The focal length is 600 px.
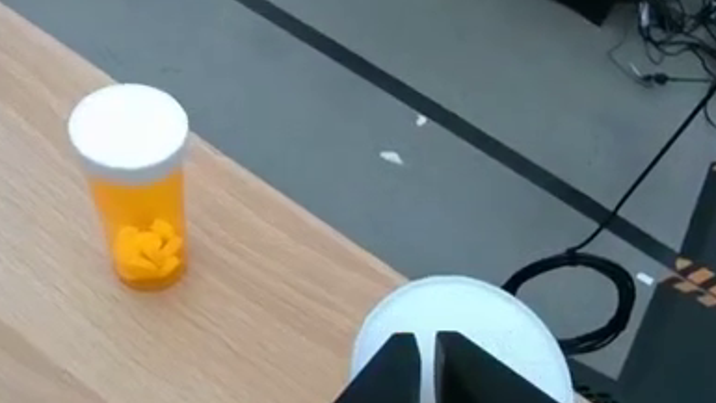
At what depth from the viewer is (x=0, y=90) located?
8.59 inches

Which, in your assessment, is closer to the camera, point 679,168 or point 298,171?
point 298,171

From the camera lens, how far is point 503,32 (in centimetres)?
203.3

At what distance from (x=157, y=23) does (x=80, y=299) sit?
1702 millimetres

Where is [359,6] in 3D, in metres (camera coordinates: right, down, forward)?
(0.007, -0.611, 1.952)

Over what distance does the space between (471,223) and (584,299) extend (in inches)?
13.07

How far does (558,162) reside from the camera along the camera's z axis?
5.679 feet

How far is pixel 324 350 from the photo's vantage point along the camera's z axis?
0.600ft

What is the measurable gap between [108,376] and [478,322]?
10.7cm

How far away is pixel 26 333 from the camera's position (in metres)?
0.169

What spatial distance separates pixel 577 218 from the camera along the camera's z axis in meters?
1.619

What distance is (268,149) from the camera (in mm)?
1541

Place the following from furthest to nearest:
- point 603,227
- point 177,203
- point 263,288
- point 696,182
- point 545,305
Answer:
point 696,182 → point 603,227 → point 545,305 → point 263,288 → point 177,203

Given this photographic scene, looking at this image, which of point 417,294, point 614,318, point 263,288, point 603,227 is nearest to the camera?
point 417,294

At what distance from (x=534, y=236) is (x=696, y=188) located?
24.58 inches

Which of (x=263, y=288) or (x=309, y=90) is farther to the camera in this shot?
(x=309, y=90)

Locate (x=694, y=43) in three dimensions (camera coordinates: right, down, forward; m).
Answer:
(1.249, -0.583, 2.257)

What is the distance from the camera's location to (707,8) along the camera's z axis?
7.733 feet

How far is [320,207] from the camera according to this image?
1468 millimetres

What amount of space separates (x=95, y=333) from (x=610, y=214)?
1673mm

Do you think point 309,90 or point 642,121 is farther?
point 642,121

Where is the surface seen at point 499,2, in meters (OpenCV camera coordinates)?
(0.488, -0.681, 2.125)

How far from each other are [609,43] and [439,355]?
7.486ft
